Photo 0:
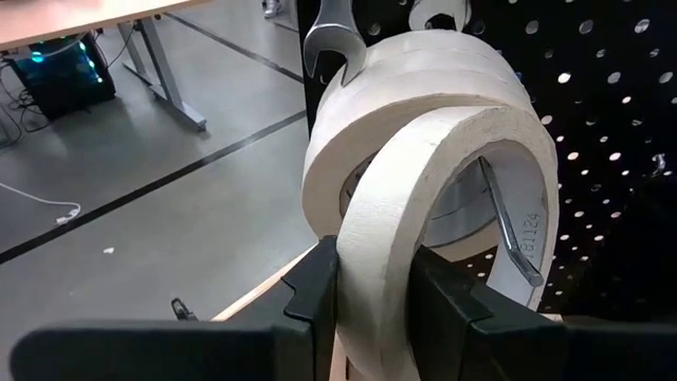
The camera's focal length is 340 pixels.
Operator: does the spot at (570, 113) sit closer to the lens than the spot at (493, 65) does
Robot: no
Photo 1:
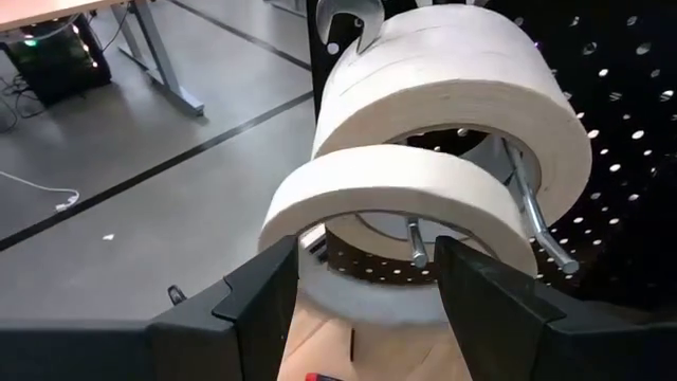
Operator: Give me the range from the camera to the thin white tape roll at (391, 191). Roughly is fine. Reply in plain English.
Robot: About 10 centimeters.
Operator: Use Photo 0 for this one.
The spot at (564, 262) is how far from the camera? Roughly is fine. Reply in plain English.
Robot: Estimated at 26 centimeters.
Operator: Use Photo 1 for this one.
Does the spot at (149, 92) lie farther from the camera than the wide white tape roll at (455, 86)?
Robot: yes
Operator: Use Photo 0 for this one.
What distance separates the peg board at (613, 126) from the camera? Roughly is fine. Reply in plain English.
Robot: The depth is 20 centimeters.
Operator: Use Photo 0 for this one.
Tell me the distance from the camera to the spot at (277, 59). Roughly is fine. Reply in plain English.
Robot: I'd estimate 293 centimeters.
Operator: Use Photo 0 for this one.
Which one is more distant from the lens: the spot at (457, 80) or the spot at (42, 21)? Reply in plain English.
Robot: The spot at (42, 21) is farther.
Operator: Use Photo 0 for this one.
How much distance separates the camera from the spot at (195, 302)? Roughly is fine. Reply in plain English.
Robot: Roughly 129 centimeters.
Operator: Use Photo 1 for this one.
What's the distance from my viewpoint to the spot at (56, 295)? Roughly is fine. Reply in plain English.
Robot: Roughly 128 centimeters.
